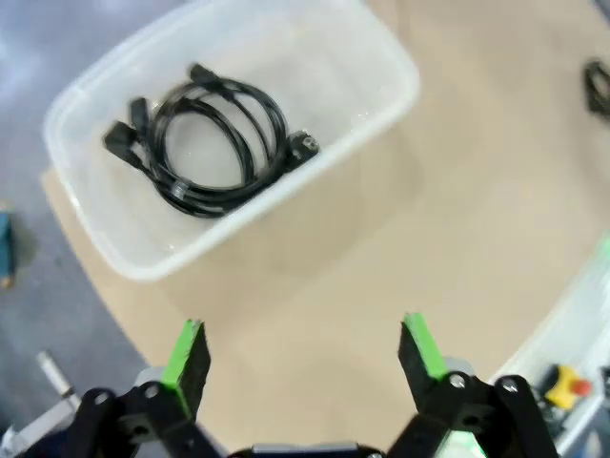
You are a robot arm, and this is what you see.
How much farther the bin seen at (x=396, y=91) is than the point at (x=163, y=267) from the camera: 54 millimetres.
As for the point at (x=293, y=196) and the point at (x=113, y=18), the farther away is the point at (x=113, y=18).
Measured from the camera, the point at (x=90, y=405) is 80 millimetres away.
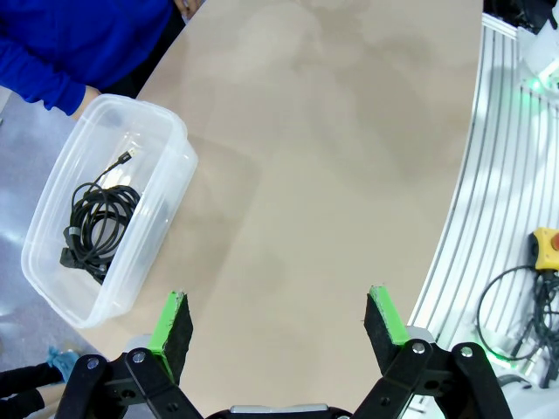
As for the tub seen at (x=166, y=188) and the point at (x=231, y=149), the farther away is the point at (x=231, y=149).
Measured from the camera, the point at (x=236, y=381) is 417 millimetres away.
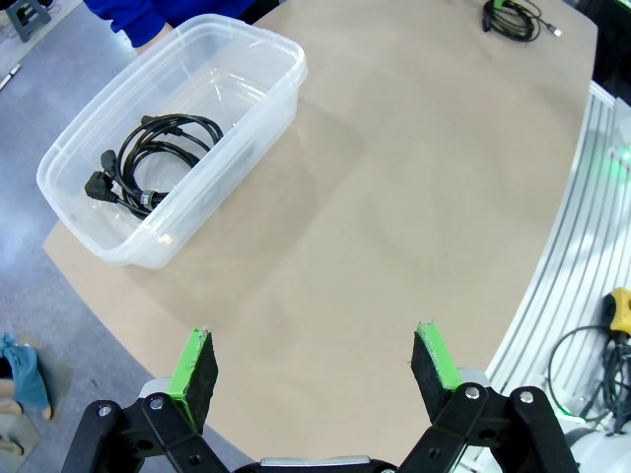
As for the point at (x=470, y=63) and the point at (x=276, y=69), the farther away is the point at (x=470, y=63).
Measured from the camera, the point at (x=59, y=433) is 1115 millimetres away.
